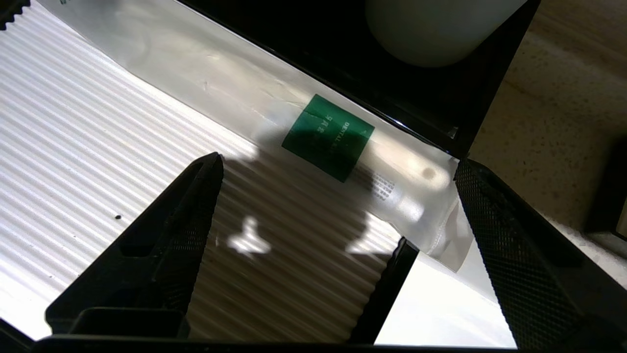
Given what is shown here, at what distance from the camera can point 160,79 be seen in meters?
0.147

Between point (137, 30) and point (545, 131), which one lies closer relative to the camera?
point (137, 30)

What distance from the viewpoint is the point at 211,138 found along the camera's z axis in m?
0.143

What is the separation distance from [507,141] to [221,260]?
0.665ft

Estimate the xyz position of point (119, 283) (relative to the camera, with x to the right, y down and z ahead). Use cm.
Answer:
(-4.3, 2.3, 7.1)

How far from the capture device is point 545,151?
8.55 inches

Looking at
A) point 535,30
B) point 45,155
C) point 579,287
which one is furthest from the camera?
point 535,30

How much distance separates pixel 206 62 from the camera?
0.148 metres

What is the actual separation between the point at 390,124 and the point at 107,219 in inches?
5.12

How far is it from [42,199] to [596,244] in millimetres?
304

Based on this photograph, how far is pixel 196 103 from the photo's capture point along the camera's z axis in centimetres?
14.5

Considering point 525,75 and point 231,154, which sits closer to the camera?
point 231,154

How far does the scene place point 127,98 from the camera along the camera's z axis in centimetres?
14.4

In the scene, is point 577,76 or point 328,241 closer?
point 328,241

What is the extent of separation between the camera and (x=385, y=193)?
0.140 meters

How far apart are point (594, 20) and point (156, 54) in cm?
25.2

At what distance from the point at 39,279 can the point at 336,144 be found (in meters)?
0.129

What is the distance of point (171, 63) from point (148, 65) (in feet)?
0.035

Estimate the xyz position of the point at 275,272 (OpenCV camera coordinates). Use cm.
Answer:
(-1.6, 3.8, 13.1)

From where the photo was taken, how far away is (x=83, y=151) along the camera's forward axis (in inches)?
5.37

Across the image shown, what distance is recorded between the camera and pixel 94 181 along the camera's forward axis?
133 millimetres

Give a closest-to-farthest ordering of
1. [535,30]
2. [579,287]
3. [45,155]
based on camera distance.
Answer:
[579,287]
[45,155]
[535,30]

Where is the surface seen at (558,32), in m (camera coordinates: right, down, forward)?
(0.156, -0.094, 0.200)
